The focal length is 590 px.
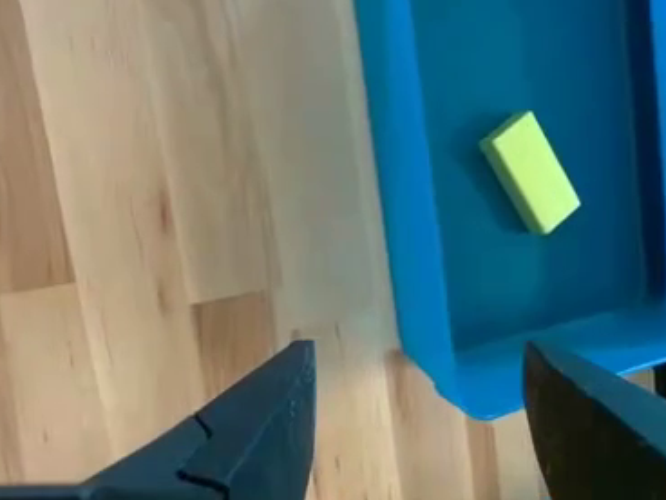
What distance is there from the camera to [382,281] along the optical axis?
0.302 metres

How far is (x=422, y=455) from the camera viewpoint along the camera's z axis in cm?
31.9

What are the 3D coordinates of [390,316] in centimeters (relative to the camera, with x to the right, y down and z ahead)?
(3.0, 3.4, 30.4)

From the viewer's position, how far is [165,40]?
0.849ft

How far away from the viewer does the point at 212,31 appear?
0.868ft

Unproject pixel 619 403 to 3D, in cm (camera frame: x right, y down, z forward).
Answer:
(3.8, 2.0, 7.5)

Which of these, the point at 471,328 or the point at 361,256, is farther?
the point at 471,328

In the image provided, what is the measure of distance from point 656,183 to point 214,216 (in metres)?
0.256

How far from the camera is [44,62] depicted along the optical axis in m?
0.244

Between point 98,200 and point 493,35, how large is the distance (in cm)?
21.4

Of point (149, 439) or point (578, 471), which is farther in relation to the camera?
point (149, 439)

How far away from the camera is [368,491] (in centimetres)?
30.9

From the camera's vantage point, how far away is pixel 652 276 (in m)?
0.349

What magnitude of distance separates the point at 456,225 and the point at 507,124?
5.9 cm

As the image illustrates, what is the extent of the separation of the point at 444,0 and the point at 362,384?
7.91 inches

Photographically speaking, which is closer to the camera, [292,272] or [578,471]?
[578,471]

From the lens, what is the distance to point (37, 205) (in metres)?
0.247

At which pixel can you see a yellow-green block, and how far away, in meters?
[531,171], 0.305 meters
